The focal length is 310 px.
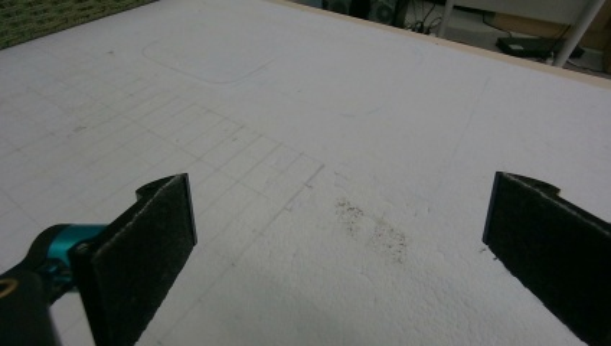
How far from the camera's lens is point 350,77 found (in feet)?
1.042

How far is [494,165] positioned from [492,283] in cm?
10.0

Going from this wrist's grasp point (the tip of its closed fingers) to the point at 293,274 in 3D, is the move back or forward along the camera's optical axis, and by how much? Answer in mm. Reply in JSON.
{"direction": "forward", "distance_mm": 54}

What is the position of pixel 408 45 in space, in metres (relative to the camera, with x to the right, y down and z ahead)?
(0.125, -0.153, 0.376)

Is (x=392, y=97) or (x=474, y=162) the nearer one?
(x=474, y=162)

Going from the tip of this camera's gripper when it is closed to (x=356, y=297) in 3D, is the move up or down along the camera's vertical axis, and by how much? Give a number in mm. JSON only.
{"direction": "down", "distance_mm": 57}

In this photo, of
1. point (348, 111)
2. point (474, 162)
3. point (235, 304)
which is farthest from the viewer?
point (348, 111)

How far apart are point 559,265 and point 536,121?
0.257 m

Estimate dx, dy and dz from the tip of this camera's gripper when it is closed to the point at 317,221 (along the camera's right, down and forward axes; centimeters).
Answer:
(-0.1, 2.3, 7.9)

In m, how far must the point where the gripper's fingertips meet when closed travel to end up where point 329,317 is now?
0.075

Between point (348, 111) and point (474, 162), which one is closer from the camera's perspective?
point (474, 162)

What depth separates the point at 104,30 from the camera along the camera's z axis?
394mm

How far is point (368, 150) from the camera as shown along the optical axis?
9.39 inches

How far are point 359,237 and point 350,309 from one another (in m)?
0.043

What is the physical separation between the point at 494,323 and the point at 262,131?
19.3cm

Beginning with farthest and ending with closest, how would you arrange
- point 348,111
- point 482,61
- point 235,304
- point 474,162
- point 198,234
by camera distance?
point 482,61 > point 348,111 > point 474,162 > point 198,234 > point 235,304

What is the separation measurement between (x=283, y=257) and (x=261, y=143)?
100 millimetres

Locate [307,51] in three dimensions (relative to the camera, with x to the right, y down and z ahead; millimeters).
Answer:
(3, -139, 359)

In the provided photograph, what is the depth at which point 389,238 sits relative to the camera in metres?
0.184

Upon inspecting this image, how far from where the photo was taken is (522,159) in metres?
0.236

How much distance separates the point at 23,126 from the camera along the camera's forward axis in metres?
0.253

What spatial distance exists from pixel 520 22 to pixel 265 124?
8.184ft

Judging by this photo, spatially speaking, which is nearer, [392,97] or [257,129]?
[257,129]

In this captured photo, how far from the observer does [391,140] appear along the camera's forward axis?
248 mm

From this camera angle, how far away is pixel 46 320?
0.160ft

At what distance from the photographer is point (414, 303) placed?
157 millimetres

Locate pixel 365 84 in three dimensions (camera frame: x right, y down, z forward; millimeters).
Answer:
(59, -87, 309)
